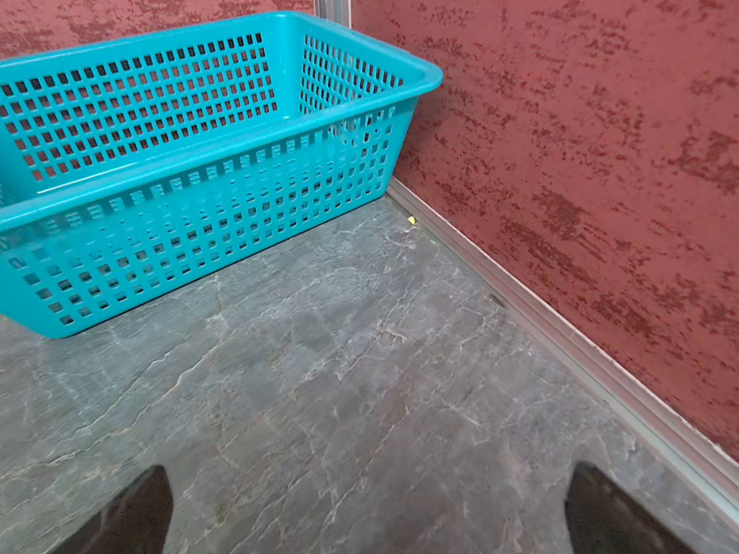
what is distance of pixel x=50, y=110 to the camera
(in mm) Number only.
Answer: 349
How far is pixel x=329, y=251 from where the picture was taken, in mm? Number only.
Answer: 323
How much farther into the scene does pixel x=319, y=168 lie than pixel x=127, y=424, in mm? Number only.
Answer: 66
Tell me the distance from the viewpoint to pixel x=579, y=528. (in mm) Number only.
Answer: 93
How far back from the lens is pixel x=656, y=190, in mm? Number only.
Answer: 244
Tell me how far into the scene pixel x=118, y=184 sits, measured from the camera. (in mm) Number only.
Answer: 194
